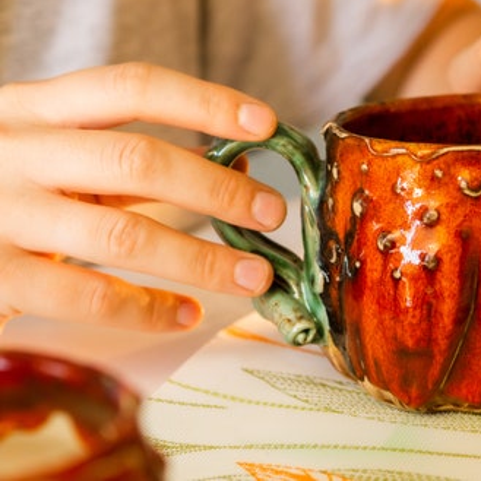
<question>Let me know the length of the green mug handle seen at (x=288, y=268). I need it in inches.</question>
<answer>about 2.6 in</answer>
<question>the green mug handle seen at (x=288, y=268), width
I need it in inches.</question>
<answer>about 1.1 in</answer>
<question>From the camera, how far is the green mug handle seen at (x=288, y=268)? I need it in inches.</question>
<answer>about 20.1 in</answer>
